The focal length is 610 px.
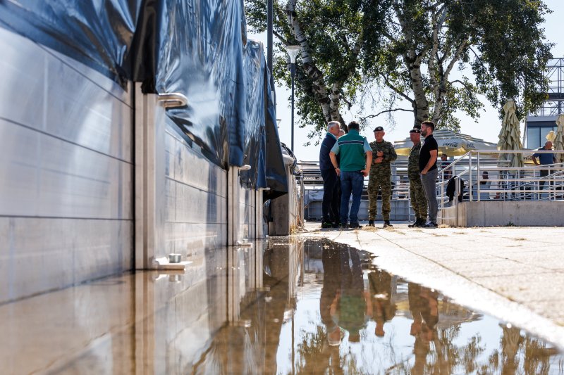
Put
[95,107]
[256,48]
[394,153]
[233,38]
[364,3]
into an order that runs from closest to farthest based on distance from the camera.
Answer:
[95,107] → [233,38] → [256,48] → [394,153] → [364,3]

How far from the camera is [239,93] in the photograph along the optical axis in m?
5.46

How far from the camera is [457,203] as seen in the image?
12.5 m

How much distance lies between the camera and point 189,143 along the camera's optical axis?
407 centimetres

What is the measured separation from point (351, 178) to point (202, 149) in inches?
229

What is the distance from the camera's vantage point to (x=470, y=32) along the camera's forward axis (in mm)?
17969

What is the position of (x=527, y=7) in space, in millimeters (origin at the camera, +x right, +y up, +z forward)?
(7428, 5456, 18484)

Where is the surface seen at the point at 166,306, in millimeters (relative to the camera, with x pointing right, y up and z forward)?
(-342, -354, 1814)

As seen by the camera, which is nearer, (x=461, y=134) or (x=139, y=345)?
(x=139, y=345)

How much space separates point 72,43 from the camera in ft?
7.06

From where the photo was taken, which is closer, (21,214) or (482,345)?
(482,345)

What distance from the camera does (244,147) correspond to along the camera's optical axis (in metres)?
5.68

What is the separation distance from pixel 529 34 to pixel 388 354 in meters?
19.4

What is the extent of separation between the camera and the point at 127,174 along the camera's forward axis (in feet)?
9.46

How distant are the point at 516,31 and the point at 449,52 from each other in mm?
2080

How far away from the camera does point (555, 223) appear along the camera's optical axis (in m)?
12.2

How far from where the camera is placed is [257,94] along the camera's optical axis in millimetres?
7055

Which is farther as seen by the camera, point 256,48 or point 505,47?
point 505,47

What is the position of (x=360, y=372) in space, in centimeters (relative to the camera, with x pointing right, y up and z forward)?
(14, -33, 108)

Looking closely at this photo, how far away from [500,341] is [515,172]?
610 inches

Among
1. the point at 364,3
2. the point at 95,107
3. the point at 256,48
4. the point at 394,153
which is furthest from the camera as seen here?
the point at 364,3

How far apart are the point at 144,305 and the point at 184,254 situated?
1.97m

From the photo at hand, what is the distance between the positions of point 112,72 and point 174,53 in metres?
0.59
